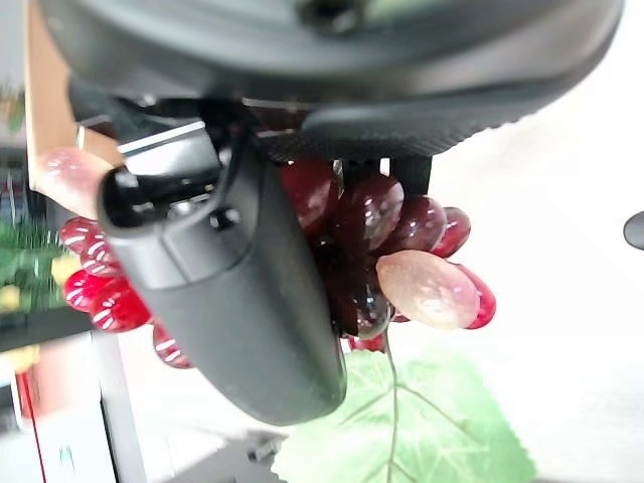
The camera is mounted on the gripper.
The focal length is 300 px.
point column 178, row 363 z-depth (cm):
10.9
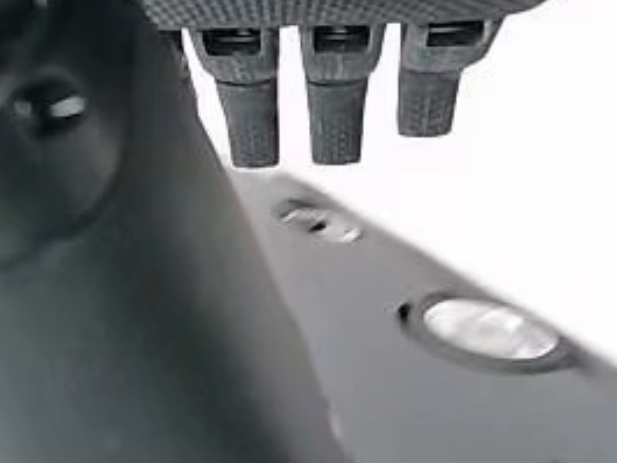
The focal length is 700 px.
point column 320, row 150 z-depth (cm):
17.6
